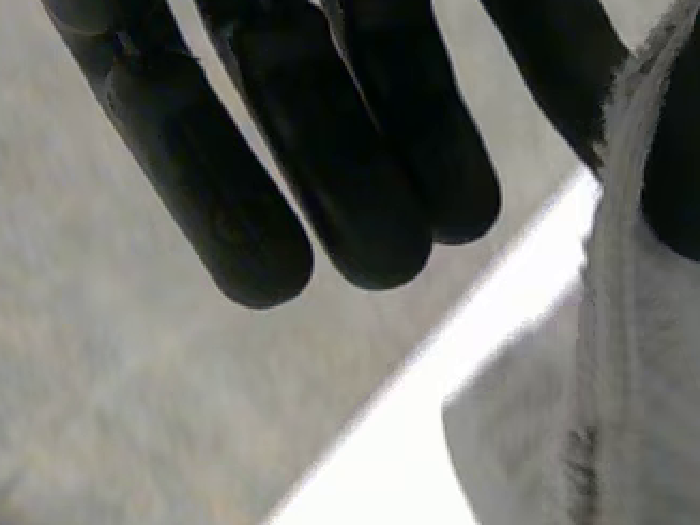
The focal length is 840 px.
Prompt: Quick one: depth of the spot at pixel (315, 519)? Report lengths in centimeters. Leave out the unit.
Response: 49.1

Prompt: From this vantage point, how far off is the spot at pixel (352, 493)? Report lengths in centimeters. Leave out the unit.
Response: 47.7

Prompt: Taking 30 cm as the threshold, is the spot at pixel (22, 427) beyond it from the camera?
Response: yes

